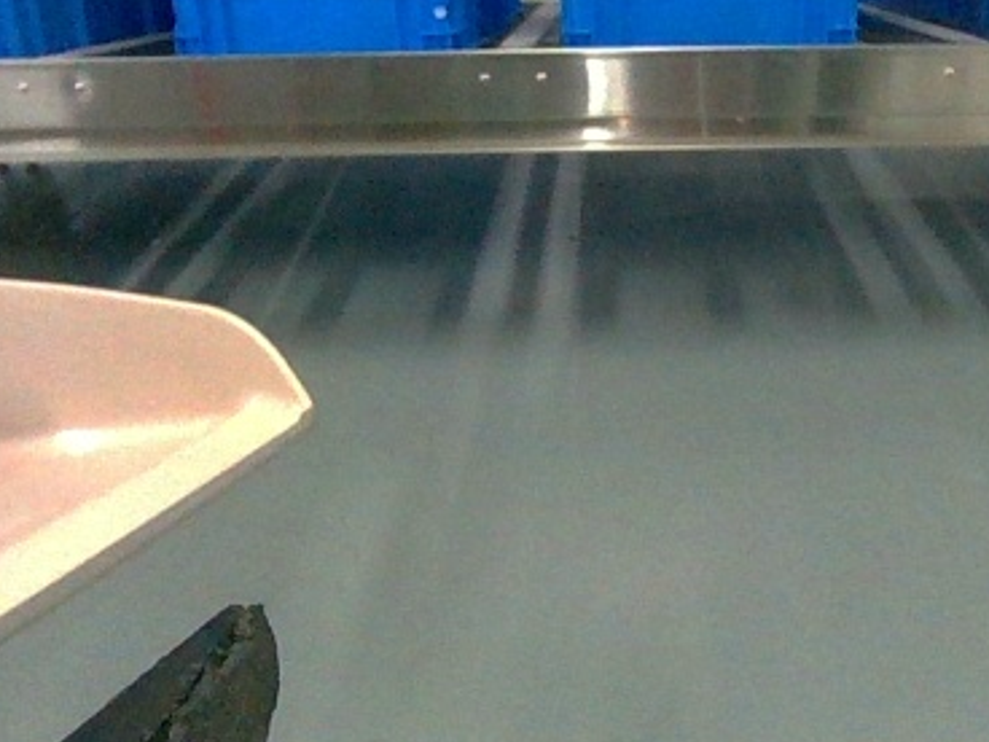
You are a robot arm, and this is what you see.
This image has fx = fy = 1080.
**Question:** What is the depth gap between the gripper fingertips and the tray seen at 52,450, along the approach direction only, in cm?
**Answer:** 16.7 centimetres

**Question:** left or right to line up w/ the tray seen at 52,450?
**Answer:** left

